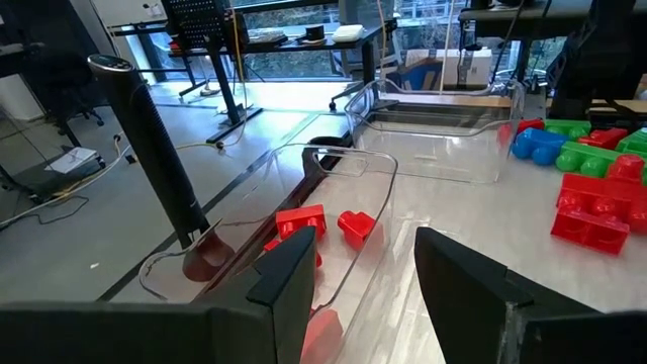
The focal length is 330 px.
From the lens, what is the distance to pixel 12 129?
355.1cm

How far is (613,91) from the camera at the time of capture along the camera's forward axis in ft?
1.949

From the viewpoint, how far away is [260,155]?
2519mm

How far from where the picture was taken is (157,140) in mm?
1211

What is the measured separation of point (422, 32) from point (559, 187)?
268.4 cm

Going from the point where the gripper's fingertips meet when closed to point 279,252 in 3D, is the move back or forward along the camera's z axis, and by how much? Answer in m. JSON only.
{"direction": "back", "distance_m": 0.026}

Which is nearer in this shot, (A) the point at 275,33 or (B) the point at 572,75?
(B) the point at 572,75

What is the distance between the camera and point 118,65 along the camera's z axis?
1072mm

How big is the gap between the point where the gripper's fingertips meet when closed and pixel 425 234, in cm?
2.4

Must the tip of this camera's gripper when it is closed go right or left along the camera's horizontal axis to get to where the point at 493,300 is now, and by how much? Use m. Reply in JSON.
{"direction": "right", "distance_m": 0.021}

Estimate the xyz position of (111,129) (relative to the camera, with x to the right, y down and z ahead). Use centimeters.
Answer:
(-229.8, -59.4, 347.2)

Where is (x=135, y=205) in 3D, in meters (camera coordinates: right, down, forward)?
(-1.284, 0.137, 2.192)

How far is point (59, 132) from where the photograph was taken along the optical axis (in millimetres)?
3332

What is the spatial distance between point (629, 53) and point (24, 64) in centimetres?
398.0

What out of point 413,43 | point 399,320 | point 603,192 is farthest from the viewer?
point 413,43

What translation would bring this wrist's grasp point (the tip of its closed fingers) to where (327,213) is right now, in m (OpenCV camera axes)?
(-0.009, 0.022, 0.366)

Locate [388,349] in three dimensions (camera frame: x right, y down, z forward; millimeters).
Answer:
(57, 149, 296)

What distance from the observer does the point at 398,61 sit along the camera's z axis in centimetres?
260.9

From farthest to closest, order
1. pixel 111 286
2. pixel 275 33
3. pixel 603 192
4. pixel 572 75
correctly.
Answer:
1. pixel 275 33
2. pixel 111 286
3. pixel 572 75
4. pixel 603 192

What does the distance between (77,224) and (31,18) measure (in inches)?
88.52

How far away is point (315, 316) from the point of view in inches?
11.45

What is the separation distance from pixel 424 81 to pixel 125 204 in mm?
2314

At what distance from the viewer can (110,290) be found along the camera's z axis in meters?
1.574

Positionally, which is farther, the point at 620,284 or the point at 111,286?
the point at 111,286

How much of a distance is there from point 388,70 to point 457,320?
8.507ft

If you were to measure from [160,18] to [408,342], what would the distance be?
12.672ft

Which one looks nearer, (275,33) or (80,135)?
(275,33)
